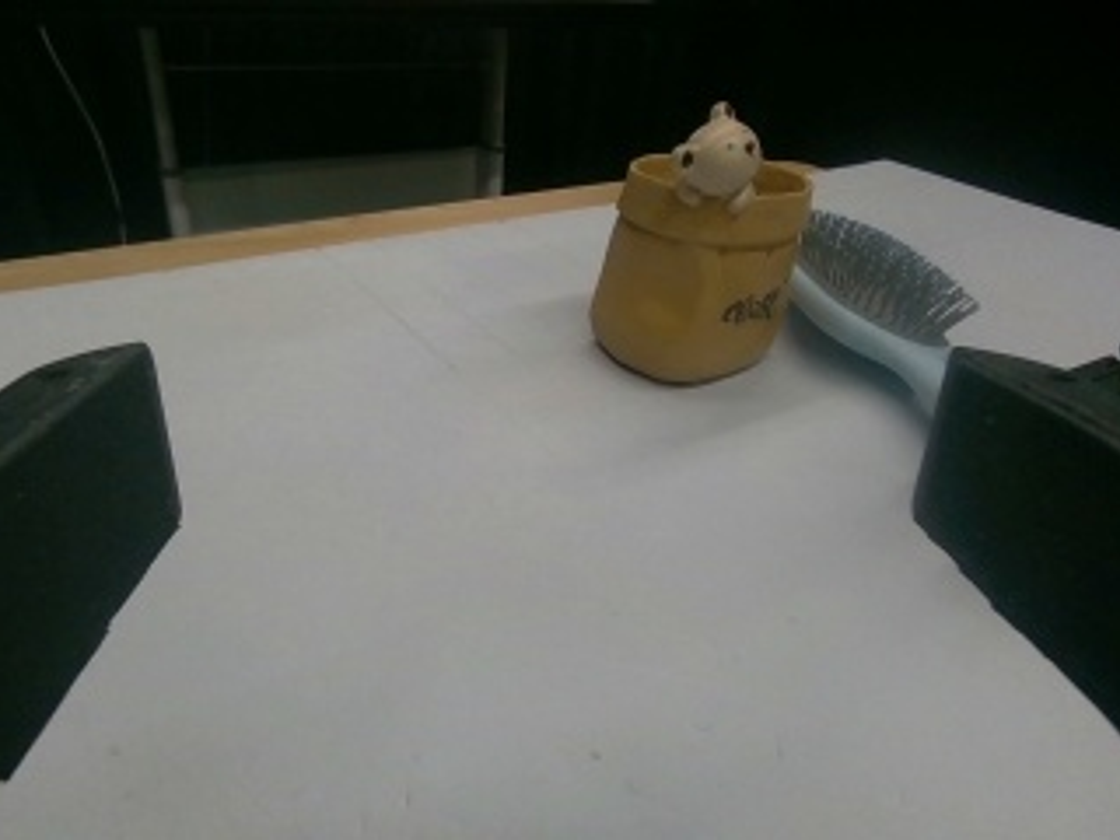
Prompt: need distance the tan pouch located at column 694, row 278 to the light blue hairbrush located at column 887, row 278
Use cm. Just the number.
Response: 11.2

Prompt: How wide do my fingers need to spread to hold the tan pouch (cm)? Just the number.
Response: 7.3

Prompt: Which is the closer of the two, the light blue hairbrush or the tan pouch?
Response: tan pouch

